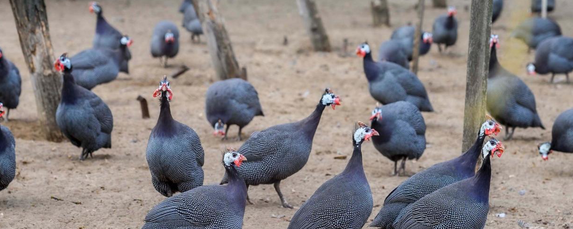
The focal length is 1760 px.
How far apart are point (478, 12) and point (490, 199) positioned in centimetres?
145

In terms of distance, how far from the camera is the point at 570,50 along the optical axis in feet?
71.2

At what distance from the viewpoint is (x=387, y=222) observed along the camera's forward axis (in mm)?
11420

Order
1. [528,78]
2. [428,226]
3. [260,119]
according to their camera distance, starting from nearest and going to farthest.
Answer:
1. [428,226]
2. [260,119]
3. [528,78]

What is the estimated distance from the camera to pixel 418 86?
59.0ft

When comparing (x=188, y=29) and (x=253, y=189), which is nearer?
(x=253, y=189)

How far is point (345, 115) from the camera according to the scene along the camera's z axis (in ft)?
62.8

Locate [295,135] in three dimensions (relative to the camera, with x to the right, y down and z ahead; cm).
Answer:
(7, 16, 1323)

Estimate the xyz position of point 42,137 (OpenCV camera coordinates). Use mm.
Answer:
(-2380, 227, 17089)

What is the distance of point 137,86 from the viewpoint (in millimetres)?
21690

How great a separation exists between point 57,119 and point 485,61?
410 cm

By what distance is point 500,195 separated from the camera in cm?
1373

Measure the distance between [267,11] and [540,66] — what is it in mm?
11041

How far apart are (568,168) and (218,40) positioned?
20.7ft

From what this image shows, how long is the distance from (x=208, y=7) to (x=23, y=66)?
3.44m

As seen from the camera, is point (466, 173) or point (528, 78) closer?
point (466, 173)

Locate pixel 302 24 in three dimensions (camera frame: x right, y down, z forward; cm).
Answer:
(27, -150, 2925)

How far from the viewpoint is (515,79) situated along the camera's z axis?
1747 cm

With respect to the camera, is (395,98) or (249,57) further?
(249,57)

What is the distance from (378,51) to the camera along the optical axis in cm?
2434

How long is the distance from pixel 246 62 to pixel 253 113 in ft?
23.1

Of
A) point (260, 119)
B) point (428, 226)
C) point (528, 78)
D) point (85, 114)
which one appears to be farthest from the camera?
point (528, 78)

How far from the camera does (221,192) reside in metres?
10.6
